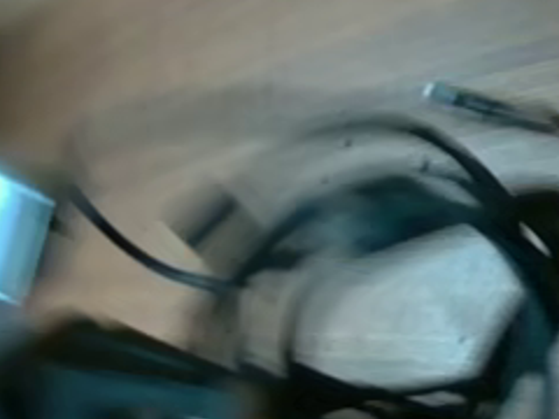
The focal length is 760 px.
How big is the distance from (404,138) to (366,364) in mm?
130

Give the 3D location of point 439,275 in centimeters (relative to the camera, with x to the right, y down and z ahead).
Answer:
(8.4, 3.5, 38.8)

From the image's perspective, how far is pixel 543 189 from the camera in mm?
347

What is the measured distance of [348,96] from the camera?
18.88 inches

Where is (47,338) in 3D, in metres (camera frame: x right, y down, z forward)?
(-0.075, 0.043, 0.272)

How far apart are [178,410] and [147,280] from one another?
1.243 feet

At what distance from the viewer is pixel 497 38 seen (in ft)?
1.288

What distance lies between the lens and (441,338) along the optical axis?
0.377 meters

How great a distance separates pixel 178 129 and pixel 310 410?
1.354 feet

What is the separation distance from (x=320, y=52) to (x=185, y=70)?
173 millimetres

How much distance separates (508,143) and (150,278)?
0.339 meters

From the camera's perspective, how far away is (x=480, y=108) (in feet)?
1.281

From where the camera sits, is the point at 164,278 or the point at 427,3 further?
the point at 164,278

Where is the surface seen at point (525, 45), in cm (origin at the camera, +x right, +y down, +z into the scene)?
(12.7, -8.6, 37.7)

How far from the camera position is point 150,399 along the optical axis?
0.249 m

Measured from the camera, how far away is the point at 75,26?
34.08 inches

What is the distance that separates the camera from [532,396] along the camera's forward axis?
32.7 cm

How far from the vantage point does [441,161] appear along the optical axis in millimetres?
405

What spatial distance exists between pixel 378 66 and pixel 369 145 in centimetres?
5.1
